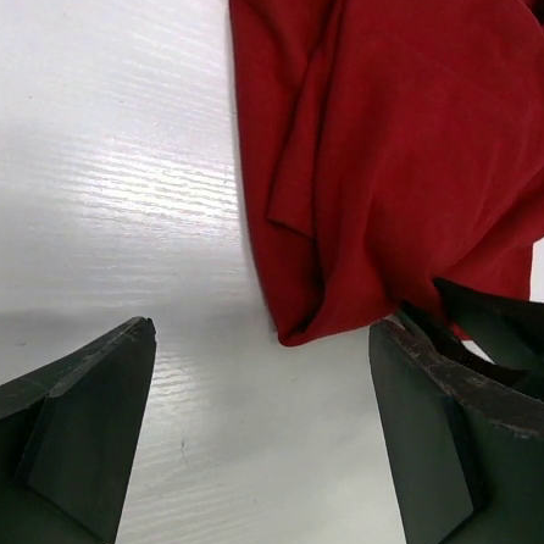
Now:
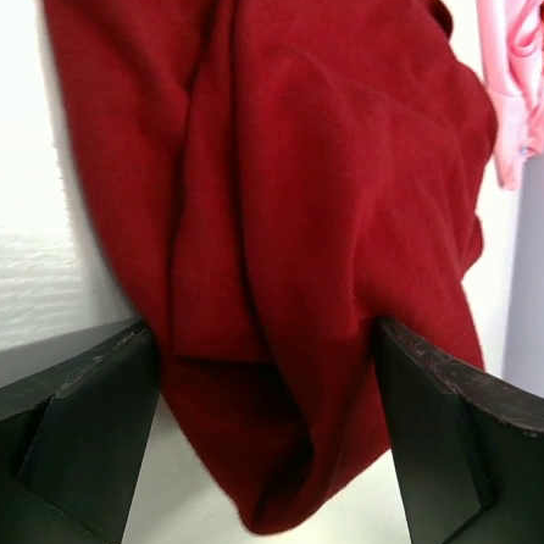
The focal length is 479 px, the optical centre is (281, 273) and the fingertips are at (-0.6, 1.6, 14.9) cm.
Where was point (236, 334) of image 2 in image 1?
[302, 214]
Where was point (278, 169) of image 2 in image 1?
[349, 116]
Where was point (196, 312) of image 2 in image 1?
[286, 195]
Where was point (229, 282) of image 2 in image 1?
[307, 181]
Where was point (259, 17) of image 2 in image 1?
[360, 11]
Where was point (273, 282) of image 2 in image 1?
[328, 186]
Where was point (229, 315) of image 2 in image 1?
[302, 201]
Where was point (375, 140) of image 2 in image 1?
[426, 108]
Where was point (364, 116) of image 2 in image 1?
[423, 89]
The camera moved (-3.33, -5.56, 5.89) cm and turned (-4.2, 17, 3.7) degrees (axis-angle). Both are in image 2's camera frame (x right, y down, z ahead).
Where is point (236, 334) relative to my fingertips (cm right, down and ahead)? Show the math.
Same point in image 1: (302, 214)
Lens distortion: small
Corrected for the turn = (302, 214) rotated by (4.2, -17, -3.7) degrees = (151, 179)
Shift in y = 179 - 334 = -155 px
Pixels from centre = 179 - 273 = -94 px
Depth = (focal length × move down - pixels from centre × move ahead) / shift = (479 × (-5.56) - (-94) × 5.89) / (-155) = (-2663.24 - (-553.66)) / (-155) = -2109.58 / (-155) = 13.6 cm
Right of the camera = (x - centre x) × depth / focal length = (236 - 281) × 13.6 / 479 = -1.3 cm
Down from the camera = (y - centre y) × depth / focal length = (334 - 273) × 13.6 / 479 = 1.7 cm
Offset = (right, down, depth) - fingertips = (-1.3, 1.7, 13.6) - (-0.6, 1.6, 14.9) = (-0.7, 0.1, -1.3) cm
Between the fingers? yes
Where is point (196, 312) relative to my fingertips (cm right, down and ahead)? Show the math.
Same point in image 1: (286, 195)
Lens distortion: small
Corrected for the turn = (286, 195) rotated by (4.2, -17, -3.7) degrees = (132, 159)
Shift in y = 159 - 312 = -153 px
Pixels from centre = 159 - 273 = -114 px
Depth = (focal length × move down - pixels from centre × move ahead) / shift = (479 × (-5.56) - (-114) × 5.89) / (-153) = (-2663.24 - (-671.46)) / (-153) = -1991.78 / (-153) = 13.0 cm
Right of the camera = (x - centre x) × depth / focal length = (196 - 281) × 13.0 / 479 = -2.3 cm
Down from the camera = (y - centre y) × depth / focal length = (312 - 273) × 13.0 / 479 = 1.1 cm
Offset = (right, down, depth) - fingertips = (-2.3, 1.1, 13.0) - (-0.6, 1.6, 14.9) = (-1.7, -0.5, -1.9) cm
Between the fingers? no
